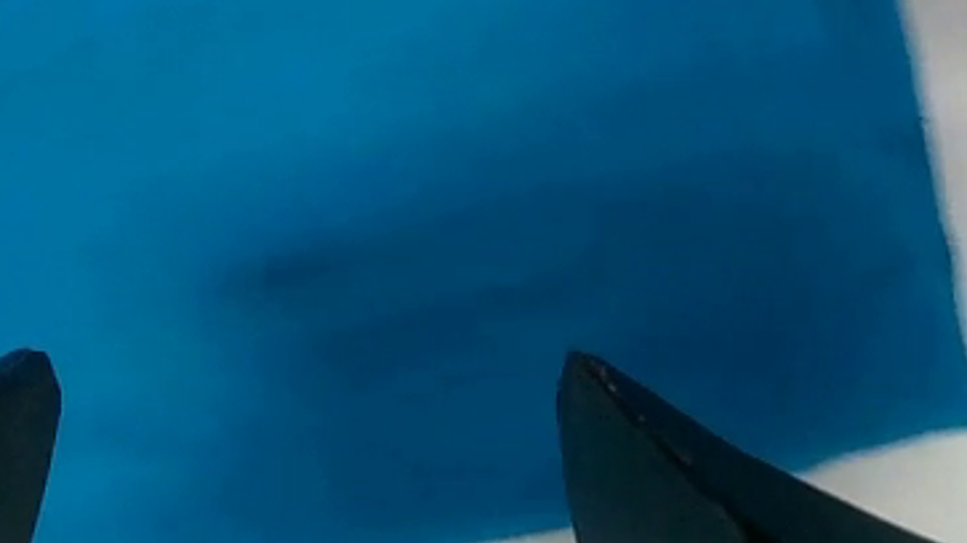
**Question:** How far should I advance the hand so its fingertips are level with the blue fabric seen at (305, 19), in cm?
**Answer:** around 7.0cm

